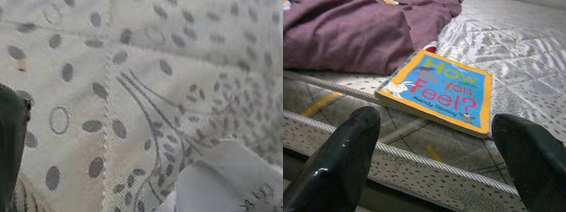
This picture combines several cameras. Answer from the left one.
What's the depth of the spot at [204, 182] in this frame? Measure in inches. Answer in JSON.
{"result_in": 5.6}
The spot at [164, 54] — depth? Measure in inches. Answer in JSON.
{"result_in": 7.7}
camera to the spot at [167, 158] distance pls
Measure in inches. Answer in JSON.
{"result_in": 6.7}
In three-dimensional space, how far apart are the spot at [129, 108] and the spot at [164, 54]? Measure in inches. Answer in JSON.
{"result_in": 1.4}
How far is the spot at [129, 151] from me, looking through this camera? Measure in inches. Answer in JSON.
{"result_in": 6.5}
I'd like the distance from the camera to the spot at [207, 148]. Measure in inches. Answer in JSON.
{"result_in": 7.0}
